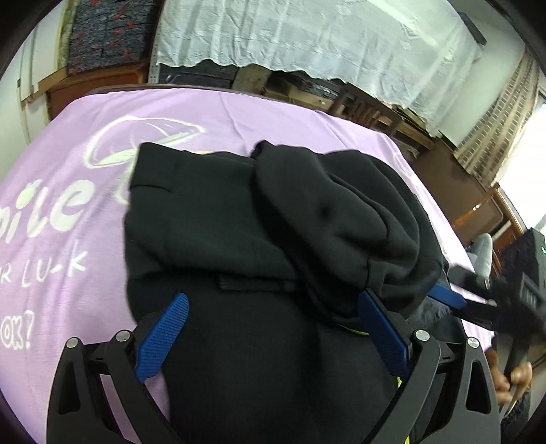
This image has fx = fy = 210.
dist the surface at <449, 173> to the black garment seen at <238, 218>? In inches, please.
63.6
Give the depth of the black garment seen at <238, 218> relative to the camera. In inches, please.
5.7
Distance from the surface at <312, 408> to the surface at <254, 376>? In inches, please.
1.8
Please compute the straight-line distance between the surface at <164, 368> and the surface at <432, 169>. In inches, please.
68.3
Find the distance between the surface at <391, 263> and the surface at <317, 363>. In inches, please.
3.4
Which of these two is further from the camera: the surface at <391, 263>, the surface at <254, 376>?
surface at <391, 263>
Is the surface at <317, 363> farther from the camera than the surface at <449, 173>? (Y/N)
N
Work out how far the surface at <432, 169> is from the camera's viewpoint. In inches, please.
46.5
